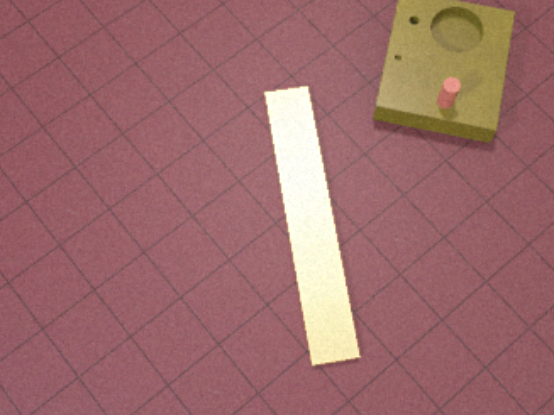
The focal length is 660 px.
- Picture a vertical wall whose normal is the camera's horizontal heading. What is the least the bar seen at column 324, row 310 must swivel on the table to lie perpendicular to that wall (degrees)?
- roughly 5 degrees
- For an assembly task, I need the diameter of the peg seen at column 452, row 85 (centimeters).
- roughly 1.1 cm
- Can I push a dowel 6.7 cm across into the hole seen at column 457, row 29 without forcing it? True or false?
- false
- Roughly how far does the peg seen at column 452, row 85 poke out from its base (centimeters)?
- roughly 2.1 cm
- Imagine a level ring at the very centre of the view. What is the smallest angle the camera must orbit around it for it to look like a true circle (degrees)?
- roughly 21 degrees
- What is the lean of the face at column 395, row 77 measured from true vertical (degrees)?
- roughly 90 degrees
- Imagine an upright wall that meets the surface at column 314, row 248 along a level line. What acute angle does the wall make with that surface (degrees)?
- roughly 90 degrees
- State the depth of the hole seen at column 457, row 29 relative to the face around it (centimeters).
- roughly 0.9 cm
